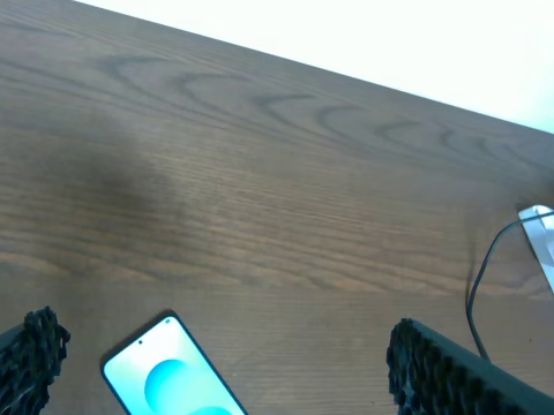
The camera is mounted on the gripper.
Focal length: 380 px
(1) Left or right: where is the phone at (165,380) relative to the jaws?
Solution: left
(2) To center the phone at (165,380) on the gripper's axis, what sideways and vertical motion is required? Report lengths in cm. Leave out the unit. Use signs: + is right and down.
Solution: -4.9, 18.8
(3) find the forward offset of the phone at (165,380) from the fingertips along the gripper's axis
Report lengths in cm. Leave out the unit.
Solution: 14.0
